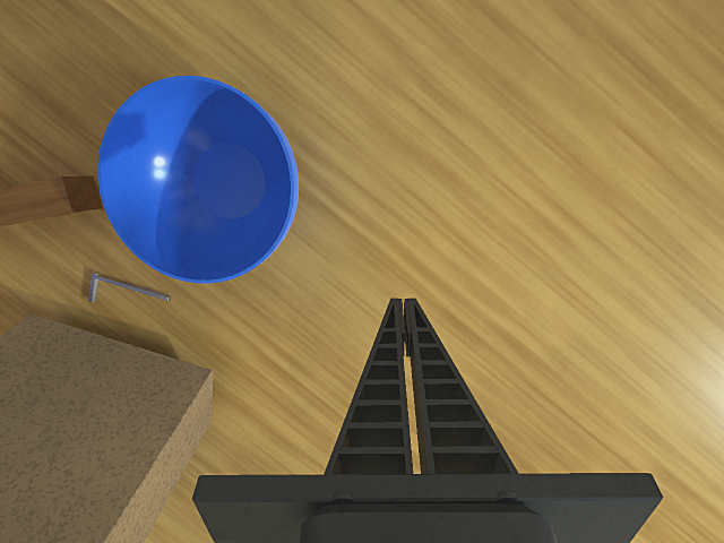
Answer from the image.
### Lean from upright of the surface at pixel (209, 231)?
52°

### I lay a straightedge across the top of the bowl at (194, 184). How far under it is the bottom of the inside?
1.6 in

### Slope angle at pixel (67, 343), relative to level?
68°

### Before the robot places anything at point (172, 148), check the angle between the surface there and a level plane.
43°

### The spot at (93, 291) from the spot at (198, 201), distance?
3.3 in

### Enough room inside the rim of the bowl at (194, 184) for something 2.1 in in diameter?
yes

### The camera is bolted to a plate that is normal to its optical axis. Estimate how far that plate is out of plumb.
76°

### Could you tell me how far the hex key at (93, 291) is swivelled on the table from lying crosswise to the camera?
16°

